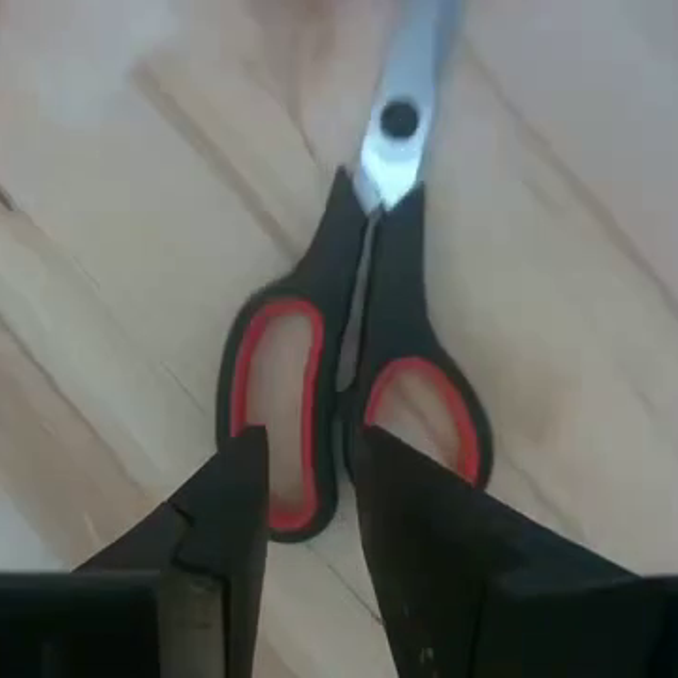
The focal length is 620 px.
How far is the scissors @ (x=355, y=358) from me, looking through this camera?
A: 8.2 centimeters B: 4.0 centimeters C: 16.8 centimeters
C
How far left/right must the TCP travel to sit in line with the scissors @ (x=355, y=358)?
1.7 centimeters to the right.
